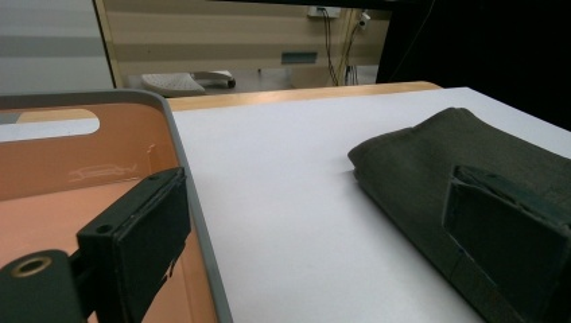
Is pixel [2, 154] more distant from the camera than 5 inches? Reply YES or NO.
YES.
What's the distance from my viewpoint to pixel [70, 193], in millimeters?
The depth is 261 millimeters.
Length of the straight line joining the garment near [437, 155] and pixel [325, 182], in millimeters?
Best guess: 109 millimeters.
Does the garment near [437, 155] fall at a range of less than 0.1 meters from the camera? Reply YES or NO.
NO.
